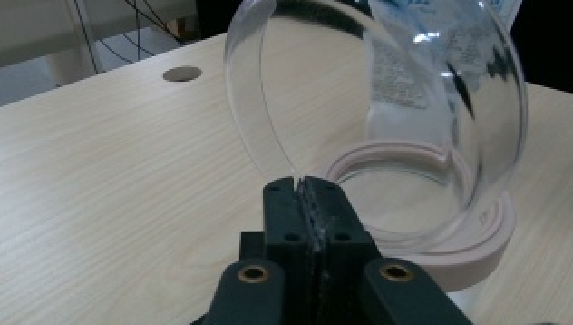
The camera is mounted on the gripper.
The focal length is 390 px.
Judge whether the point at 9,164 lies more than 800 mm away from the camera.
No
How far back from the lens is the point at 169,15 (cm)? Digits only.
130.4
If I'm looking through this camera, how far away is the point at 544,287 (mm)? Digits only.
234
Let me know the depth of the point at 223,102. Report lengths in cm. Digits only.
42.6
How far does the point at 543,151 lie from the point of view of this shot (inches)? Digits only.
13.8
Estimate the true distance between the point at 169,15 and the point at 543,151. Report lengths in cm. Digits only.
122.8
